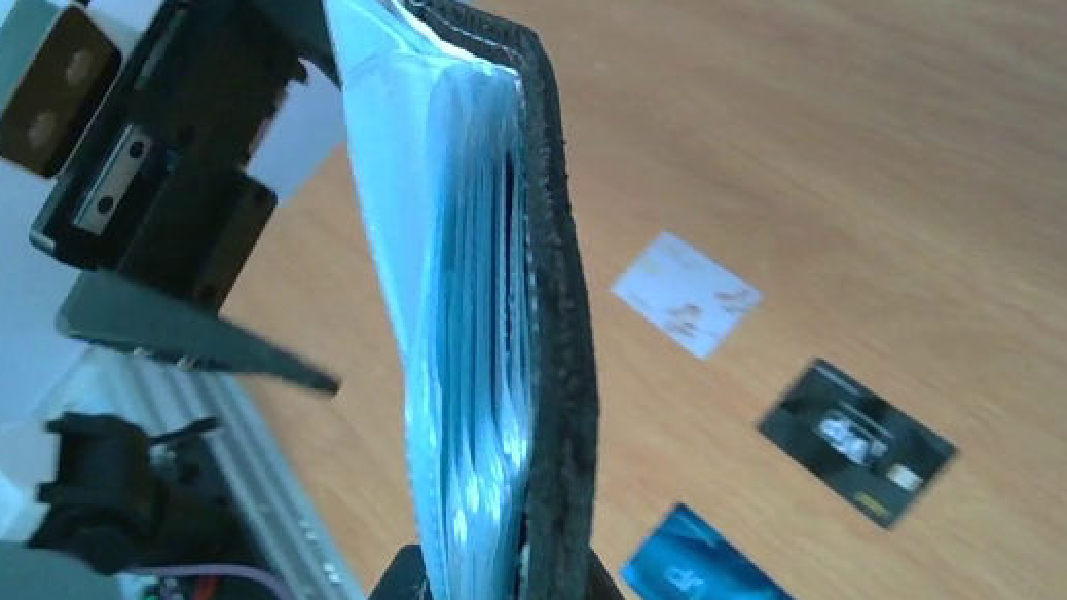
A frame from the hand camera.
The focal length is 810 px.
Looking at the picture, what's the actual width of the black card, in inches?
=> Best guess: 2.0 inches.
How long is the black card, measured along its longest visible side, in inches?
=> 3.2 inches end to end.
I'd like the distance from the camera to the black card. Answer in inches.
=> Close to 16.7 inches.
